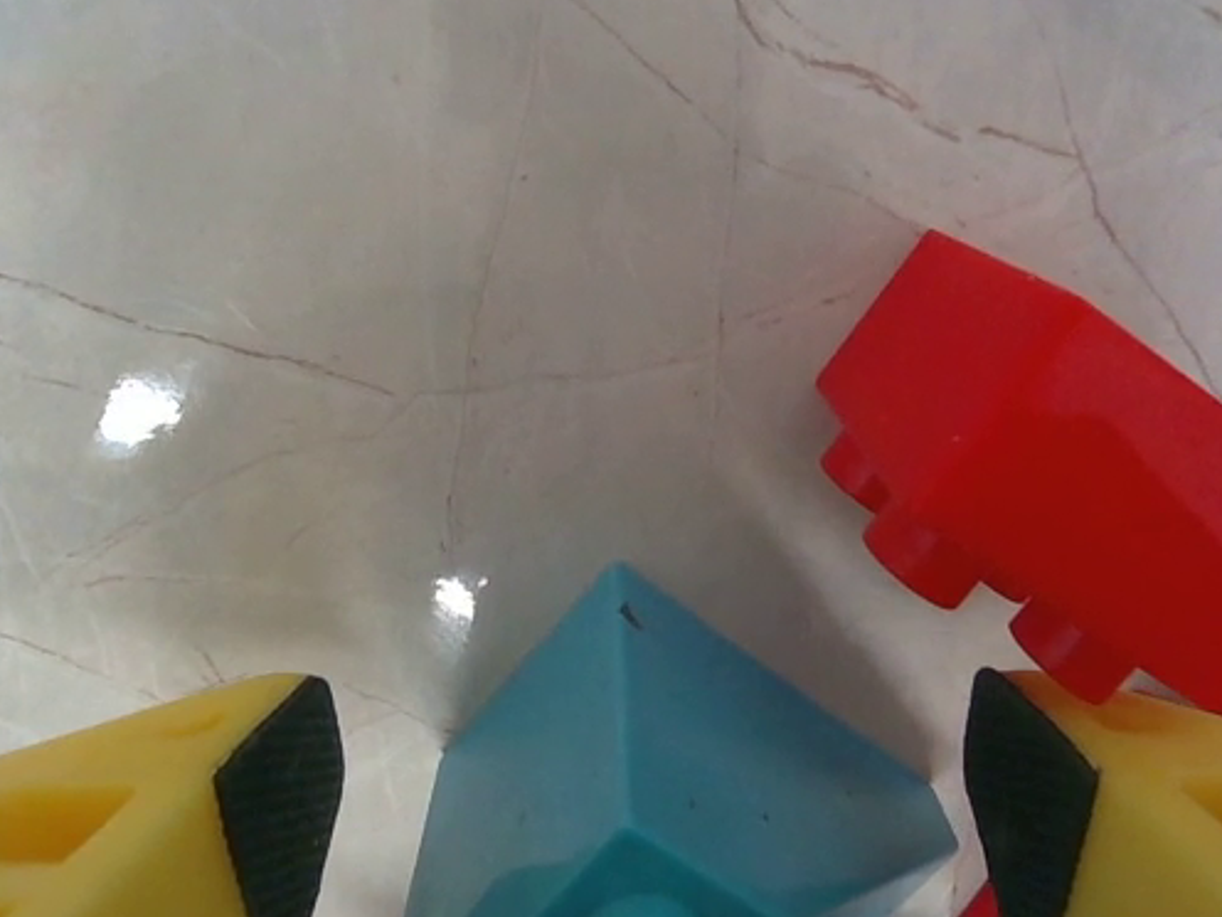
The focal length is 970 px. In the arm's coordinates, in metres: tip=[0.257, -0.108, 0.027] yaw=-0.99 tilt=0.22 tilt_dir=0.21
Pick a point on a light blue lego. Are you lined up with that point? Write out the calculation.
Light blue lego: pixel (644, 792)
Spot straight below the gripper: (651, 724)
Error right in the picture ≈ -0.002 m
Error up in the picture ≈ 0.011 m, ignoring height (the point only appears below the landing spot because of the viewpoint)
Picture right, in the arm's axes = (cos(yaw), sin(yaw)) = (cos(-0.99), sin(-0.99)) = (0.549, -0.836)
Picture up, in the arm's axes = (-sin(yaw), cos(yaw)) = (0.836, 0.549)
Move = error right · picture right + error up · picture up = -0.002 · (0.549, -0.836) + 0.011 · (0.836, 0.549) = (0.008, 0.008) m
Target = tip + move = (0.257, -0.108) + (0.008, 0.008) = (0.265, -0.100) m
Distance to move = √(0.008² + 0.008²) = 0.011 m
Lined up (within 0.02 m)? 0.011 < 0.02, so yes
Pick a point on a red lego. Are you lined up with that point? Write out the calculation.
Red lego: pixel (1028, 452)
Spot straight below the gripper: (651, 724)
Error right in the picture ≈ 0.025 m
Error up in the picture ≈ 0.034 m
Picture right, in the arm's axes = (cos(yaw), sin(yaw)) = (cos(-0.99), sin(-0.99)) = (0.549, -0.836)
Picture up, in the arm's axes = (-sin(yaw), cos(yaw)) = (0.836, 0.549)
Move = error right · picture right + error up · picture up = 0.025 · (0.549, -0.836) + 0.034 · (0.836, 0.549) = (0.042, -0.002) m
Target = tip + move = (0.257, -0.108) + (0.042, -0.002) = (0.299, -0.110) m
Distance to move = √(0.042² + (-0.002)²) = 0.042 m
Lined up (within 0.02 m)? 0.042 ≥ 0.02, so no
